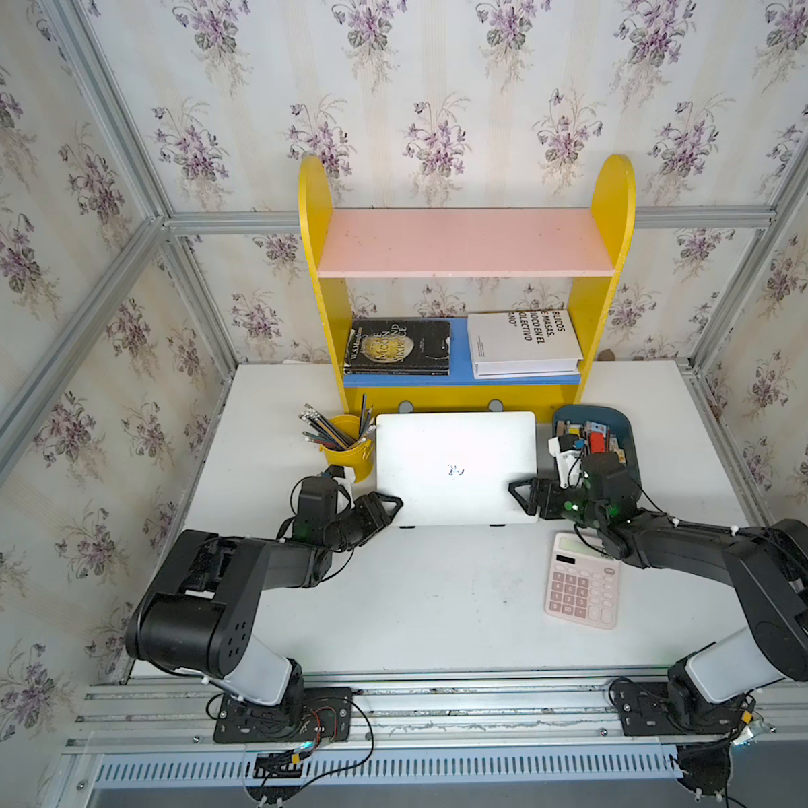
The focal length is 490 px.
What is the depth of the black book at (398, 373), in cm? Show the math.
Physical size ≈ 20.9 cm
Edges: (346, 374), (449, 372)
Apparent size = √((449 - 346)² + (374 - 372)²) = 103 px
Depth = focal length × physical size / apparent size = 490 × 20.9 / 103 = 99.4 cm
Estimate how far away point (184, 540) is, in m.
0.502
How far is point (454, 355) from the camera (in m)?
1.051
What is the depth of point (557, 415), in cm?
104.9
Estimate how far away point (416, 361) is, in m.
1.011
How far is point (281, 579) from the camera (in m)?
0.599
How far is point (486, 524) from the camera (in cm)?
94.2
